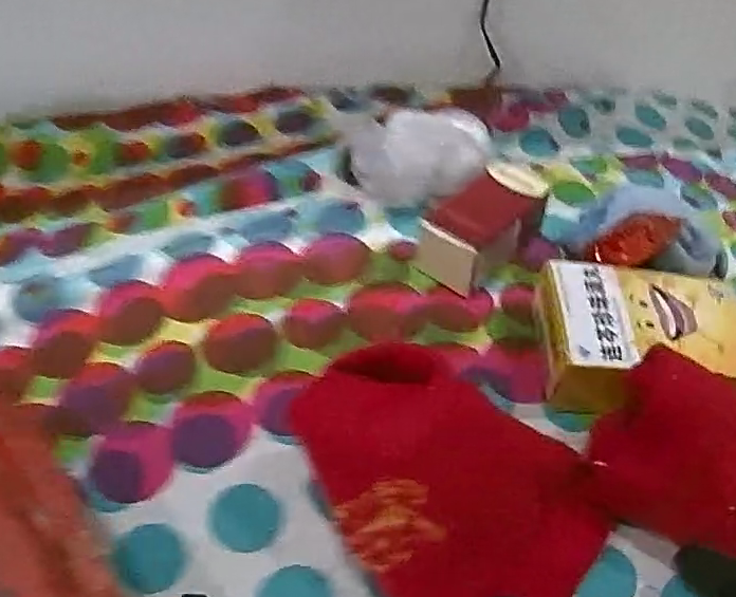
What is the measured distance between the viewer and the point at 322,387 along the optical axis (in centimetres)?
17.2

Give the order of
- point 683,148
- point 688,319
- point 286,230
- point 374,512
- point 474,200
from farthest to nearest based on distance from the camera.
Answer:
point 683,148
point 286,230
point 474,200
point 688,319
point 374,512

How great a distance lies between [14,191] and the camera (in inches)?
12.43

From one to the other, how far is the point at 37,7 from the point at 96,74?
5.5 centimetres

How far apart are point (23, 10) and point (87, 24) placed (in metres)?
0.037

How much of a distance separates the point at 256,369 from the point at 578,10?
29.6cm

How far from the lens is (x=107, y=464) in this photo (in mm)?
210

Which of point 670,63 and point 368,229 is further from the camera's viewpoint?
point 670,63

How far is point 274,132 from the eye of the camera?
34.8 centimetres

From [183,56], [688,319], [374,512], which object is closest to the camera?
[374,512]

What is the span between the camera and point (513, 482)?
175 mm

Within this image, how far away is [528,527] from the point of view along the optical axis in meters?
0.181

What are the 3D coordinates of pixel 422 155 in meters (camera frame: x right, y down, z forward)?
(0.024, -0.065, 0.286)

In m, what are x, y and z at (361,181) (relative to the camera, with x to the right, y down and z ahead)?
(-0.003, -0.056, 0.303)

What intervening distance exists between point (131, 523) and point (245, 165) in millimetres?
191

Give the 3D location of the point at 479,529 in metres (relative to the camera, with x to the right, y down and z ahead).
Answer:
(0.031, 0.062, 0.167)

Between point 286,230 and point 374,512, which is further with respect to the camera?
point 286,230

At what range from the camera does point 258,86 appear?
36.3 cm

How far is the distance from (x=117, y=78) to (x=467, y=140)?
196 mm

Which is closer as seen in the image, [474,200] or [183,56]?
[474,200]

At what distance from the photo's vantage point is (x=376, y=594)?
0.599ft

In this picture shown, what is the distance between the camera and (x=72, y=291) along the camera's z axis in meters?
0.255

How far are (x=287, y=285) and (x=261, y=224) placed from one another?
39 mm
